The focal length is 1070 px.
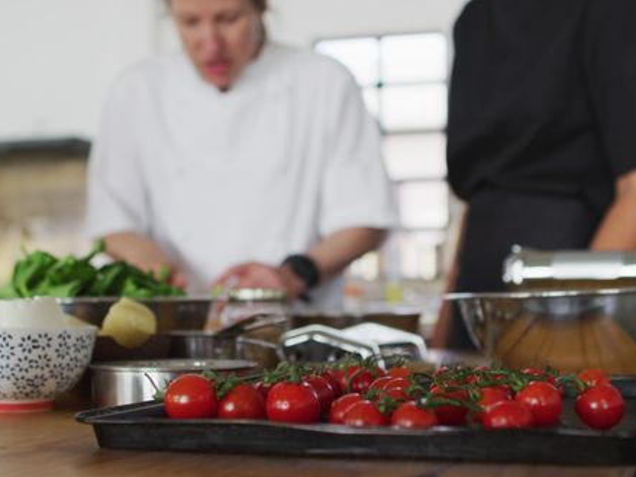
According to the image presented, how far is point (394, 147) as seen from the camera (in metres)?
6.77

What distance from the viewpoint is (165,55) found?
2291mm

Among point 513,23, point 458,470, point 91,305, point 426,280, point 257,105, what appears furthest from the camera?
point 426,280

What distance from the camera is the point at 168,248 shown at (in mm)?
2261

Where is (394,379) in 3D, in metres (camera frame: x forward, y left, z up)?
(0.72, -0.05, -0.09)

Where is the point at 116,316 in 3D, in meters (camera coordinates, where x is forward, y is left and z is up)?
(1.10, 0.21, -0.08)

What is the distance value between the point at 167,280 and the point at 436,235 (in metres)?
5.09

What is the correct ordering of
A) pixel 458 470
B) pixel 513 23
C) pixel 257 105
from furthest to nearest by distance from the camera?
pixel 257 105, pixel 513 23, pixel 458 470

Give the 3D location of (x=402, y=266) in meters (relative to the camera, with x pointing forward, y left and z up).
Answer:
(6.58, -0.52, -0.17)

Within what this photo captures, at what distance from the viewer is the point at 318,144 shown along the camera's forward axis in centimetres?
224

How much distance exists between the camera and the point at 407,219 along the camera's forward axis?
6.74m

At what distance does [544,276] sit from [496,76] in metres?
0.65

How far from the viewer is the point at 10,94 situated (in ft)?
23.5

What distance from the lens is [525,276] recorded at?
1312 mm

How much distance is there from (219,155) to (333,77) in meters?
0.29

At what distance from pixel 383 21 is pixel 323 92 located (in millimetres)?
4432

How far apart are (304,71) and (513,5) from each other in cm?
54

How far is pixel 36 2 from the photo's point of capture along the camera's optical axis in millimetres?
7204

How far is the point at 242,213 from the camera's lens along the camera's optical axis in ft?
7.27

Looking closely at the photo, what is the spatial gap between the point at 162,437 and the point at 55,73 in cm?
668

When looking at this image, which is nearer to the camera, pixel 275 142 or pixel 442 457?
pixel 442 457

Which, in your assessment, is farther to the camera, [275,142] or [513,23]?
[275,142]

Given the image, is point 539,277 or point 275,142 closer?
point 539,277
